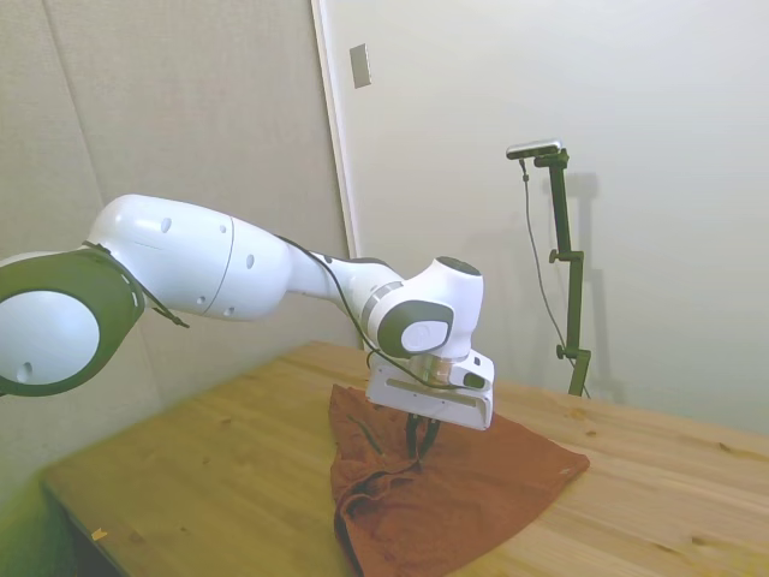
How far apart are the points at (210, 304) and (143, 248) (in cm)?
8.4
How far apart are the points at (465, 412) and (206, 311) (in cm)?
42.3
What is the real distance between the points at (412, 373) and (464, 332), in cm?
11.3
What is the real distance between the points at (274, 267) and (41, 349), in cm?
21.1
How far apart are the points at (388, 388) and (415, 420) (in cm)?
7.0
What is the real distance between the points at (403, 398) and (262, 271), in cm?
35.7
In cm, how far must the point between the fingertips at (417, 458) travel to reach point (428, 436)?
5.8
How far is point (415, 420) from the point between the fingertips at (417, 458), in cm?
8.3
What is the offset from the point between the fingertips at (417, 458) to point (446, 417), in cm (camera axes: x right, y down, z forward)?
4.0, -8.4, -6.0
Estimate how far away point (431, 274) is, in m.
0.641
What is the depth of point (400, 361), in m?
0.740
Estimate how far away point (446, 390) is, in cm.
72.5
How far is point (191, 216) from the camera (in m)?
0.455
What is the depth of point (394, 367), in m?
0.731
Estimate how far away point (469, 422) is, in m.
0.731
